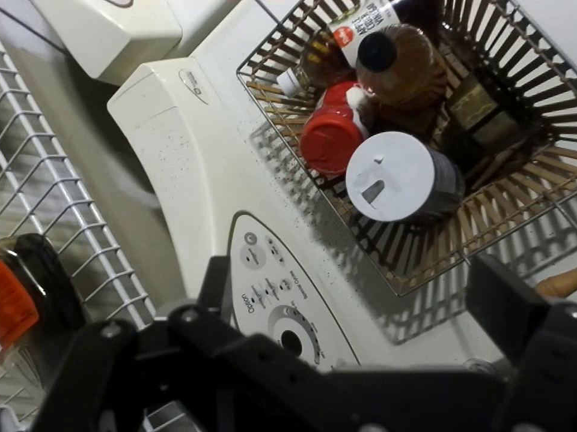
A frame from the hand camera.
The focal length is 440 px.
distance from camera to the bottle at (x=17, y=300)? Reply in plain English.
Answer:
Depth: 0.33 m.
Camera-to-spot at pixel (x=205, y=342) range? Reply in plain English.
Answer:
I'd estimate 0.10 m.
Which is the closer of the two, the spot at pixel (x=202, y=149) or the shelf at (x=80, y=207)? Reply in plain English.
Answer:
The shelf at (x=80, y=207) sits closer.
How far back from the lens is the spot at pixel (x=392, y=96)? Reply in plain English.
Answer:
That's 0.44 m.
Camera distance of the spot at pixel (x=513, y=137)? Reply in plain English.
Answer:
Close to 0.44 m.
